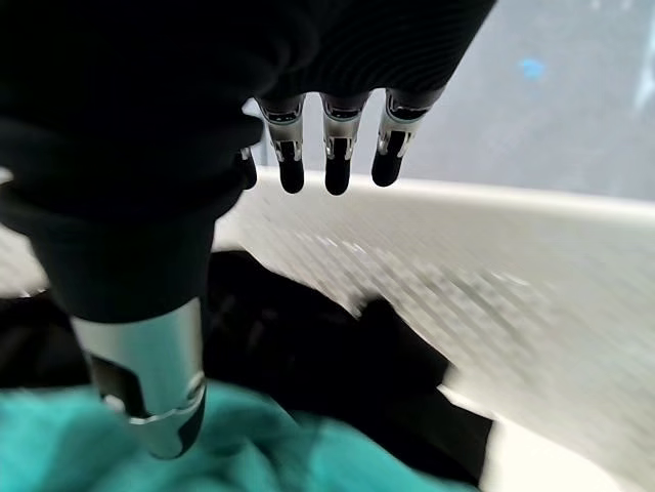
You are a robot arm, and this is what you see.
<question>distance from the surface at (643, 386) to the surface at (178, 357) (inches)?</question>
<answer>9.4 inches</answer>
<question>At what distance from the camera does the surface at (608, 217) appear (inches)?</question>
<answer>6.6 inches</answer>
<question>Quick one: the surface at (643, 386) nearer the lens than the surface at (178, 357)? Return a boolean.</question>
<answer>False</answer>
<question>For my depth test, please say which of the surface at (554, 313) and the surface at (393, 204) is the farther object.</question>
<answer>The surface at (393, 204)</answer>
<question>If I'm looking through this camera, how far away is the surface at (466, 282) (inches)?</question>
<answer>8.6 inches</answer>
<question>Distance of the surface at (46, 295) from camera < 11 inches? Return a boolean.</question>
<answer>True</answer>
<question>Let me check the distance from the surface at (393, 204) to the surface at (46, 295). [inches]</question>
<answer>9.0 inches</answer>
